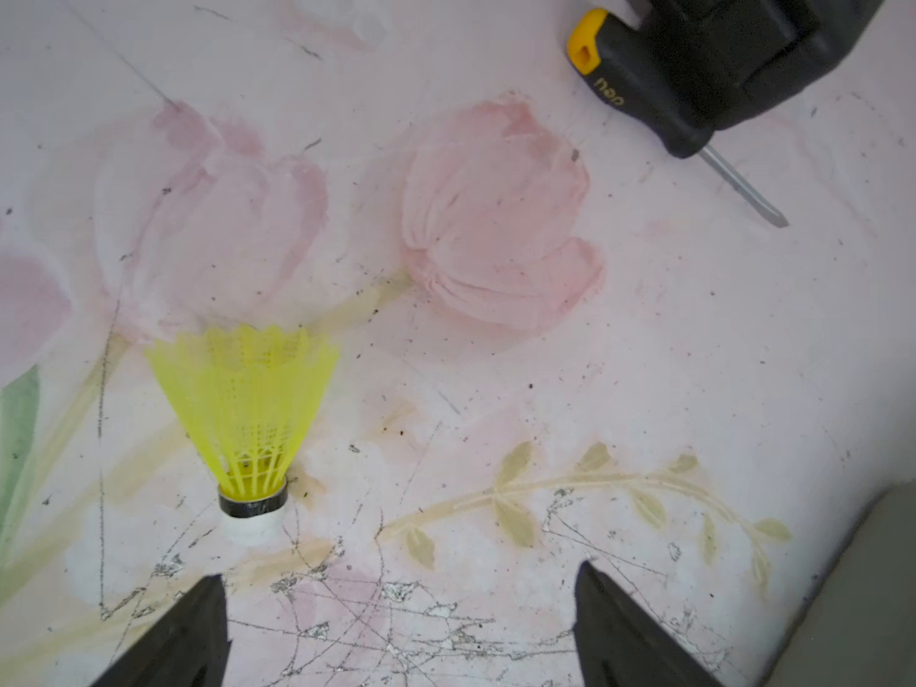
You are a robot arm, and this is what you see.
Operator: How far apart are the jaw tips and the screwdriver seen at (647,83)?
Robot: 23.7 cm
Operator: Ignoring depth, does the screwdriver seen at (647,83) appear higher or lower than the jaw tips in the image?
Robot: higher
